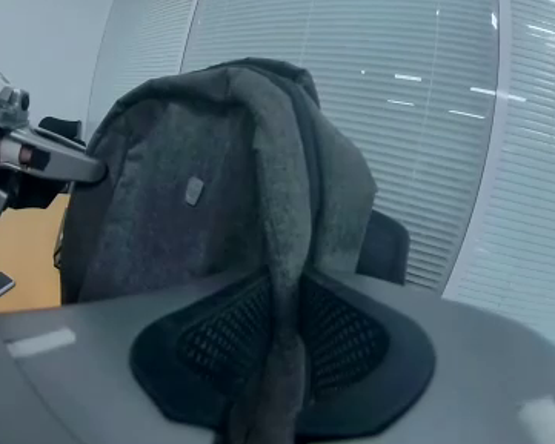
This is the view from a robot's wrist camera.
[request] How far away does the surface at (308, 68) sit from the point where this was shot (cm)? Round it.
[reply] The depth is 55 centimetres.
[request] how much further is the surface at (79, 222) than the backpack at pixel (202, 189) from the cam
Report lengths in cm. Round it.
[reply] Something like 4 centimetres.
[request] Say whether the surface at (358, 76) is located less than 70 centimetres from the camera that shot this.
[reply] yep
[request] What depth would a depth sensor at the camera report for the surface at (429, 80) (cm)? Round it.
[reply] The depth is 42 centimetres.
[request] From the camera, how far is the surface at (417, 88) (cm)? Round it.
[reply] That's 44 centimetres.
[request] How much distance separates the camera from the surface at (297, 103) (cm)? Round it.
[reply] Looks like 11 centimetres.
